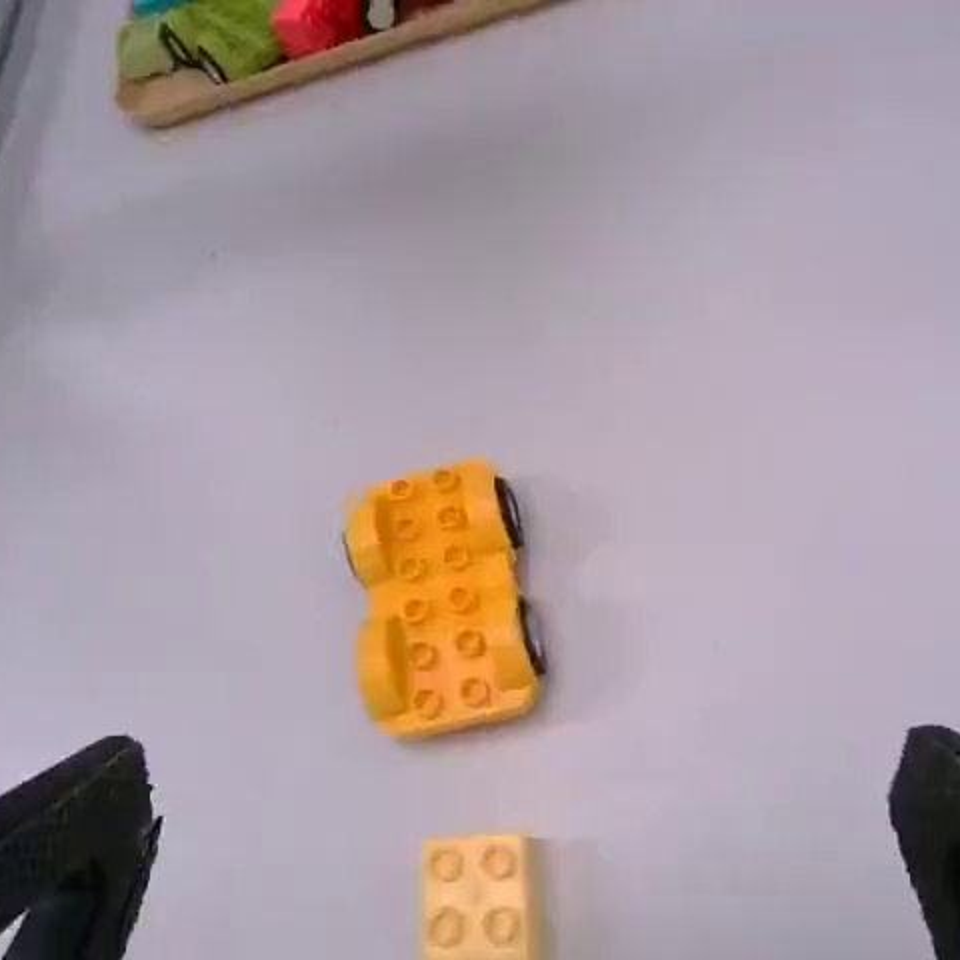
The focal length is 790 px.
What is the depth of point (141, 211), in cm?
45.4
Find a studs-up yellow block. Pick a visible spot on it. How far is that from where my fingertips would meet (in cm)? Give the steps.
Where the fingertips would meet: at (526, 776), depth ≈ 9.5 cm
Studs-up yellow block: at (481, 915), depth ≈ 22.0 cm
Forward = object depth - fingertip depth = 22.0 - 9.5 = 12.5 cm
Right of the fingertips ≈ -1.2 cm
Down from the fingertips ≈ 8.5 cm
Total distance = sqrt(forward^2 + right^2 + down^2) = sqrt(12.5^2 + (-1.2)^2 + 8.5^2) = 15.2 cm
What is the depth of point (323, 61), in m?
0.467
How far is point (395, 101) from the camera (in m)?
0.448
